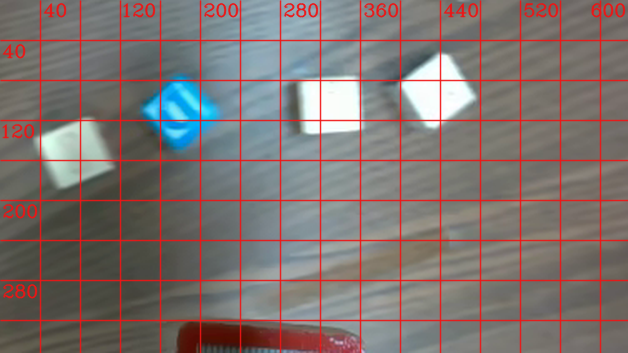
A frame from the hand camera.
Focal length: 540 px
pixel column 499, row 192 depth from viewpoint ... 35.0 centimeters
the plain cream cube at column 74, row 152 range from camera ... 26.9 centimeters
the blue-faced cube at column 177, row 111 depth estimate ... 27.6 centimeters
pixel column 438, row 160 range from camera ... 34.0 centimeters
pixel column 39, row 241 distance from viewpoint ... 29.8 centimeters
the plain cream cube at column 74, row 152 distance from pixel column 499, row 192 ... 25.2 centimeters
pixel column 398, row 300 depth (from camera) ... 34.6 centimeters
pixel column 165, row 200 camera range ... 31.0 centimeters
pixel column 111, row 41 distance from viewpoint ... 29.3 centimeters
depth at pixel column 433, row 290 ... 35.0 centimeters
